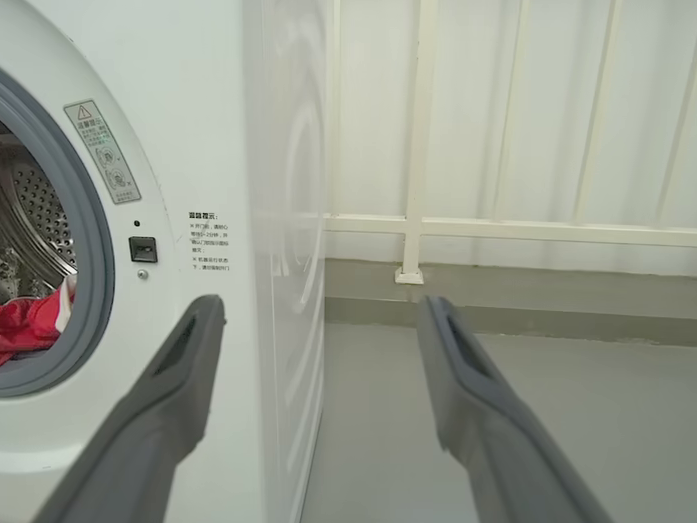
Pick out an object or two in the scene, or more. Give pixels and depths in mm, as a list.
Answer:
- white railing [597,70]: 1259 mm

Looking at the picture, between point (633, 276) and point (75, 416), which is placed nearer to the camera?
point (75, 416)

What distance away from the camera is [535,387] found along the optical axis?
1046 millimetres

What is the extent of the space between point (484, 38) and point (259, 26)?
108.5 cm

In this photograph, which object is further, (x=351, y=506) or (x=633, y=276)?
(x=633, y=276)

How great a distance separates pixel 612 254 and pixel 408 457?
93.9 cm

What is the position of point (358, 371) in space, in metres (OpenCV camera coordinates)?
(0.018, 0.241, 1.075)

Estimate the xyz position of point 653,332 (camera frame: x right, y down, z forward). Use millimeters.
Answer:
(717, 169, 1214)

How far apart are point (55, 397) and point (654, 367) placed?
1.177m

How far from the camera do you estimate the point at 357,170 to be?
4.554ft

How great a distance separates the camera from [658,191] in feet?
4.306

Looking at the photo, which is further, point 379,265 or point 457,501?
point 379,265

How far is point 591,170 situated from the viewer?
1.259 metres

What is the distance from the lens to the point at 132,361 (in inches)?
16.84

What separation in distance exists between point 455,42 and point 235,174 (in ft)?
3.642

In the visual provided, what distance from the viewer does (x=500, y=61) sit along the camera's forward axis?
127.9 cm

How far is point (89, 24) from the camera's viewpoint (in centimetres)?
31.5

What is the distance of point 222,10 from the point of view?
0.308 metres
